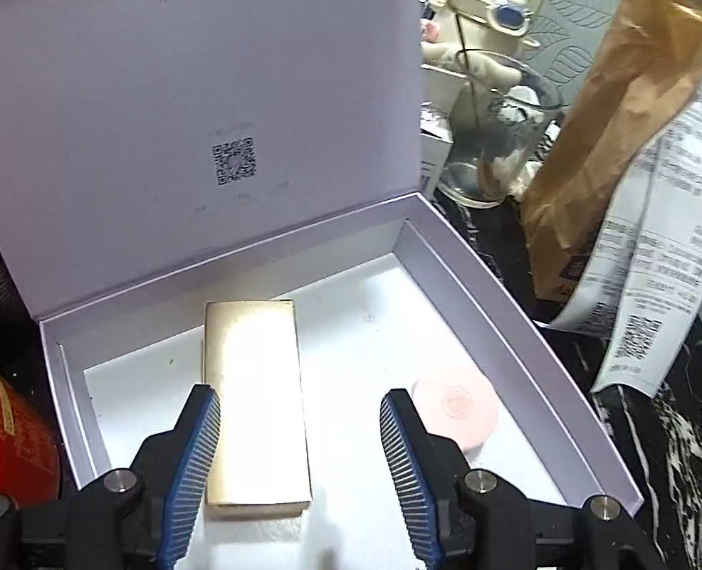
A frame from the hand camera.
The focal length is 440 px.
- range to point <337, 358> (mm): 243
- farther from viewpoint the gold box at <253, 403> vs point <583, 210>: point <583, 210>
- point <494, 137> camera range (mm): 311
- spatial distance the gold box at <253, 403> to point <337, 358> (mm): 72
